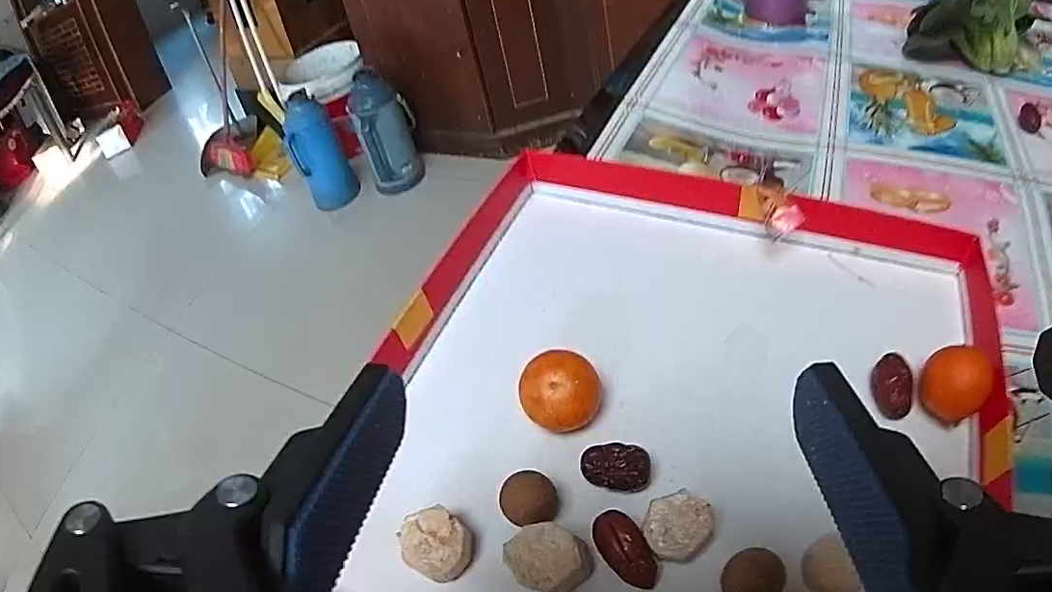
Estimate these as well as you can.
> i want the shallow red-rimmed white tray at [659, 275] where the orange at [557, 389] is. how far left/right, up/down and forward/back in camera terms? No need to be exact.
left 2 inches, down 1 inch, back 3 inches
> Would the gripper, opening to 2.3 inches, be too small for the orange at [557, 389]? Reply YES or NO.
NO
